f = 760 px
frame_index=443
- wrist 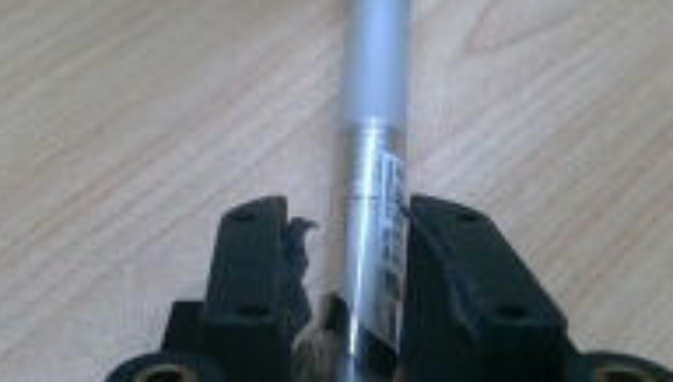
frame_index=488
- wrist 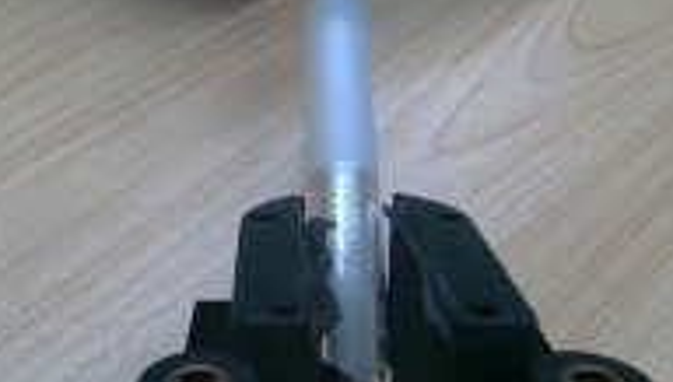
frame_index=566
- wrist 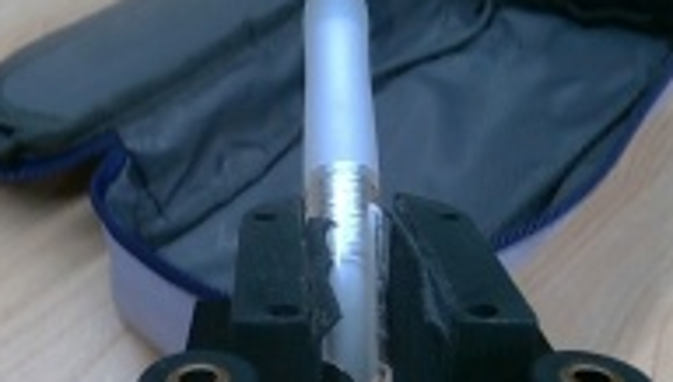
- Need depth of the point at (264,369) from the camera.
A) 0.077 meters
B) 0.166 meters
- A) 0.077 meters
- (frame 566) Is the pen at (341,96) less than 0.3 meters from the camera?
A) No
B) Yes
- B) Yes
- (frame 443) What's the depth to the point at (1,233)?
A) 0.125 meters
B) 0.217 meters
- A) 0.125 meters
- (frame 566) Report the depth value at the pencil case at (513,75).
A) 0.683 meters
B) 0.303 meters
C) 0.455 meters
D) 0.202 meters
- B) 0.303 meters
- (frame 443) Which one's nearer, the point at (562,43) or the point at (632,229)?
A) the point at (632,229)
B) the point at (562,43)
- A) the point at (632,229)
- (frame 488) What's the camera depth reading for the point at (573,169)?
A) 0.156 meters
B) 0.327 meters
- A) 0.156 meters
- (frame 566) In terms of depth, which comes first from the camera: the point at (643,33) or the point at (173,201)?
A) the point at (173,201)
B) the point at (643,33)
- A) the point at (173,201)
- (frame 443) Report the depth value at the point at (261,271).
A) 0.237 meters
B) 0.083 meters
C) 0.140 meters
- B) 0.083 meters
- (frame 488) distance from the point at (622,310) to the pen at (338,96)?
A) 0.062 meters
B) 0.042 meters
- A) 0.062 meters
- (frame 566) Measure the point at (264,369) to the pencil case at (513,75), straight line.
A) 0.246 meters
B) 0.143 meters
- A) 0.246 meters
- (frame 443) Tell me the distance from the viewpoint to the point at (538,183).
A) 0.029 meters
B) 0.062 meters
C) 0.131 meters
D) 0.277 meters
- C) 0.131 meters
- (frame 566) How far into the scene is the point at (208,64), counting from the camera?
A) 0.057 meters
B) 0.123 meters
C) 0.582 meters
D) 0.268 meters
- D) 0.268 meters
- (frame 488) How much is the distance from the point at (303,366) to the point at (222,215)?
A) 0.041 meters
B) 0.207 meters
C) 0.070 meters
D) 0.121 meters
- C) 0.070 meters
